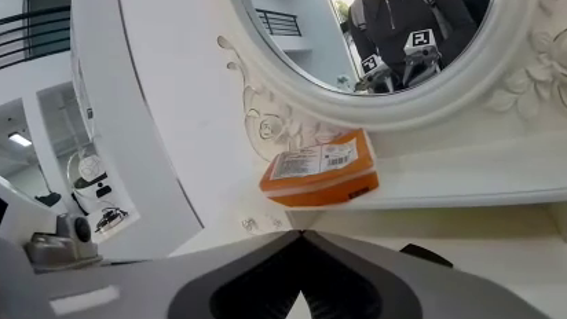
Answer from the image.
How long is the orange box physically? Round it.
About 6 in

Give me the depth of the orange box. Round it.
About 10 in

